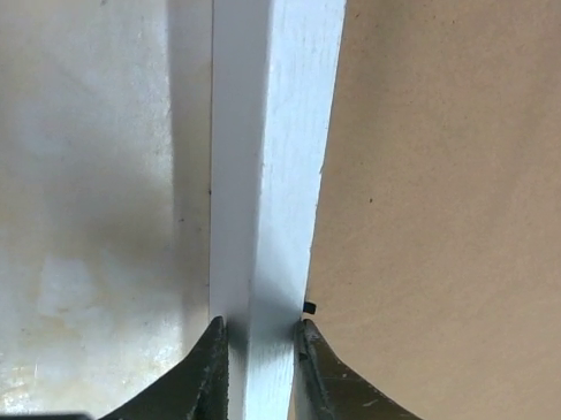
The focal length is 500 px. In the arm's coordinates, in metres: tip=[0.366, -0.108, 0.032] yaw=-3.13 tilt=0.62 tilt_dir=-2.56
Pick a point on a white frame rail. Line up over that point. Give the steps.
White frame rail: at (268, 163)
Where the gripper would land: (264, 331)
Gap right in the image ~ -0.003 m
Gap up in the image ~ 0.056 m
Image right, in the arm's axes = (cos(yaw), sin(yaw)) = (cos(-3.13), sin(-3.13)) = (-1.000, -0.012)
Image up, in the arm's axes = (-sin(yaw), cos(yaw)) = (0.012, -1.000)
Move = gap right * image right + gap up * image up = -0.003 * (-1.000, -0.012) + 0.056 * (0.012, -1.000) = (0.004, -0.056) m
New position = tip + move = (0.366, -0.108) + (0.004, -0.056) = (0.370, -0.164) m
Distance to move = sqrt(0.004**2 + (-0.056)**2) = 0.056 m
Lined up already (within 0.02 m)? 0.056 >= 0.02, so no
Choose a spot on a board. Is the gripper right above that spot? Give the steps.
Board: at (516, 198)
Where the gripper would land: (264, 331)
Gap right in the image ~ 0.138 m
Gap up in the image ~ 0.007 m
Image right, in the arm's axes = (cos(yaw), sin(yaw)) = (cos(-3.13), sin(-3.13)) = (-1.000, -0.012)
Image up, in the arm's axes = (-sin(yaw), cos(yaw)) = (0.012, -1.000)
Move = gap right * image right + gap up * image up = 0.138 * (-1.000, -0.012) + 0.007 * (0.012, -1.000) = (-0.138, -0.009) m
New position = tip + move = (0.366, -0.108) + (-0.138, -0.009) = (0.228, -0.117) m
Distance to move = sqrt((-0.138)**2 + (-0.009)**2) = 0.138 m
Lined up (within 0.02 m)? 0.138 >= 0.02, so no
